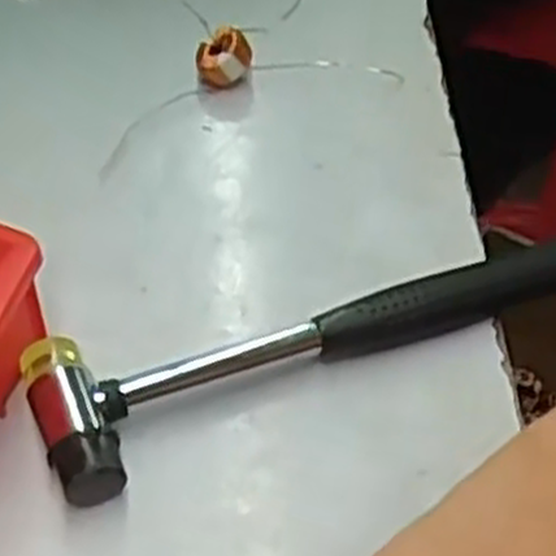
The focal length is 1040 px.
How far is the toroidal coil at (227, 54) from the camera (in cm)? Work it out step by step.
Edge pixels: (224, 28), (224, 90)
Actual size ≈ 2.9 cm
Size in pixels = 90 - 28 = 62 px
Distance = focal length × actual size / size in pixels = 1040 × 2.9 / 62 = 48.6 cm
